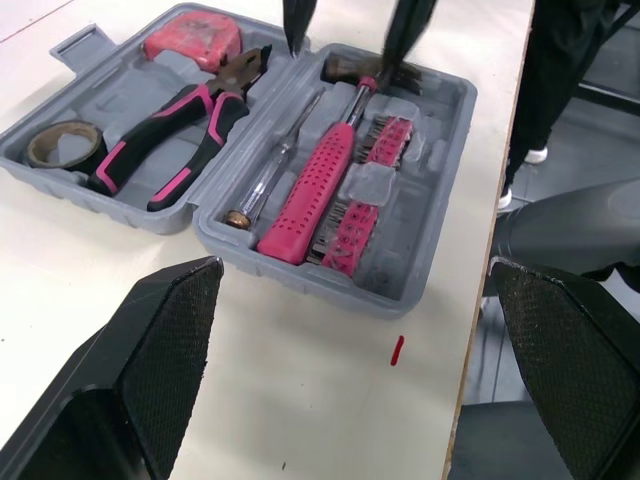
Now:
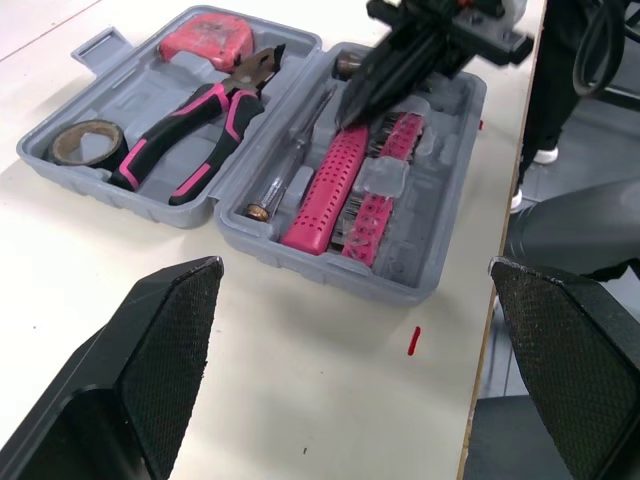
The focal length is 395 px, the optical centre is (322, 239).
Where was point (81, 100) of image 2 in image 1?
[59, 99]
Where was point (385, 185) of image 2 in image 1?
[371, 192]
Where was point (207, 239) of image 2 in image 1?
[185, 247]
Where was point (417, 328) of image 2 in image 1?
[400, 337]
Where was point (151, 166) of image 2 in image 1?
[130, 169]
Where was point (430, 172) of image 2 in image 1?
[417, 179]
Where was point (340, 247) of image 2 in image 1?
[321, 255]
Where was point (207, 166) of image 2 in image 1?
[187, 170]
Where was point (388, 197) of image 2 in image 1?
[373, 206]
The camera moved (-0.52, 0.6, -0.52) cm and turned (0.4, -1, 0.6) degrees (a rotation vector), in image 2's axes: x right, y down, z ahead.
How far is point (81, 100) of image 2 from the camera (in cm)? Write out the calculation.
In image 1: (59, 99)
Lens distortion: small
With the camera's turn undone = (59, 99) rotated by (-0.4, 1, -0.6) degrees = (68, 106)
Parallax in x = 68 − 81 = -13 px
Pixels from centre = 68 − 322 = -254 px
Depth = (focal length × move right − pixels from centre × move ahead) / parallax = (395 × (-0.52) − (-254) × (-0.52)) / (-13) = (-205.4 − 132.08) / (-13) = -337.48 / (-13) = 26.0 cm
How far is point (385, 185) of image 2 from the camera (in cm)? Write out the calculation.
In image 1: (371, 192)
Lens distortion: small
With the camera's turn undone = (371, 192) rotated by (-0.4, 1, -0.6) degrees = (377, 194)
Parallax in y = 194 − 185 = 9 px, too small to triangulate
Depth by eye ≈ 22.6 cm
